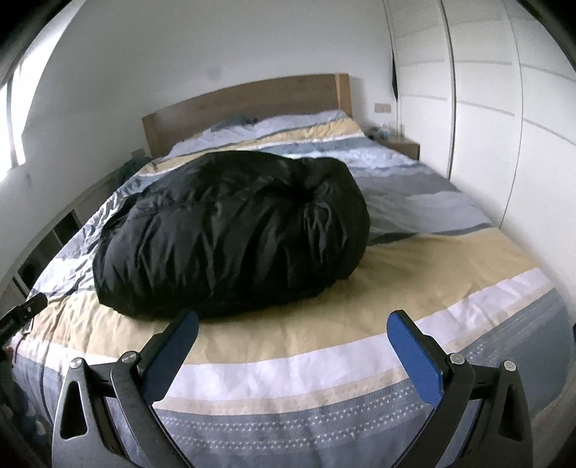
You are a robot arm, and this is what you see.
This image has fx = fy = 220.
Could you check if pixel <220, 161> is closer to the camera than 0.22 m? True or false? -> False
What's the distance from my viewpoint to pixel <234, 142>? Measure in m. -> Approximately 1.409 m.
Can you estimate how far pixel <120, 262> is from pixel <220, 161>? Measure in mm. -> roughly 242 mm
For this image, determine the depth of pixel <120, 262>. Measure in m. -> It's about 0.270 m away.
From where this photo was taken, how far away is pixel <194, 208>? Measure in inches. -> I'd estimate 11.3 in.
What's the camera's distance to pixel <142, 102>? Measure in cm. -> Maybe 134.1 cm.
